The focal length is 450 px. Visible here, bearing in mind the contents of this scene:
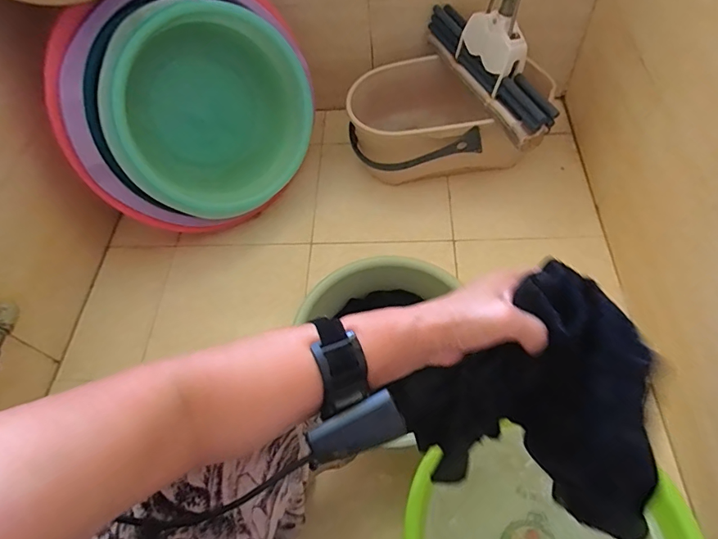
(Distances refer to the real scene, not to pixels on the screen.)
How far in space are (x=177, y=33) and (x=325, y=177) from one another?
1.353 feet

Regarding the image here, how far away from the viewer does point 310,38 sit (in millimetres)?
1035

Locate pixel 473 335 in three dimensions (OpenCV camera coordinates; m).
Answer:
(0.087, 0.050, 0.346)

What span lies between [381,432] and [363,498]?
41.2 centimetres

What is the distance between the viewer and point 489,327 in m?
0.339

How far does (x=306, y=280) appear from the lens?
36.88 inches

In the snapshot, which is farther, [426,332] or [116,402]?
[426,332]

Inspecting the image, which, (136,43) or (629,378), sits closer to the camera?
(629,378)

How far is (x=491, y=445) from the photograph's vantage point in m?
0.659

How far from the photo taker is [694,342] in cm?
64.1

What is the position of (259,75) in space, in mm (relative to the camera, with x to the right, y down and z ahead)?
(-196, -384, 891)

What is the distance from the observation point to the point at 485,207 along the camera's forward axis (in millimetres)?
967

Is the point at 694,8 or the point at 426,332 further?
the point at 694,8

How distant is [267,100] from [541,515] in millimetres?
863

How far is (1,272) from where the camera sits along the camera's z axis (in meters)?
0.734

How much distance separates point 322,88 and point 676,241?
827 millimetres

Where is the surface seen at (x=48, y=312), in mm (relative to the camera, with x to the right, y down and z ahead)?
(-553, 76, 810)

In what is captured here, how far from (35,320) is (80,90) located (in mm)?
398

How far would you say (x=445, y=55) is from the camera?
36.57 inches

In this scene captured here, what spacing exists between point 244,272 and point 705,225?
78.5 centimetres

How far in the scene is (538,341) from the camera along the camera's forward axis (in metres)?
0.344

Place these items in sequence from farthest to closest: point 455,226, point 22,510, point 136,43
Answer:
1. point 455,226
2. point 136,43
3. point 22,510

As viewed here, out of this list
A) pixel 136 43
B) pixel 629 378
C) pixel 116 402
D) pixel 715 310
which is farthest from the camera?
pixel 136 43
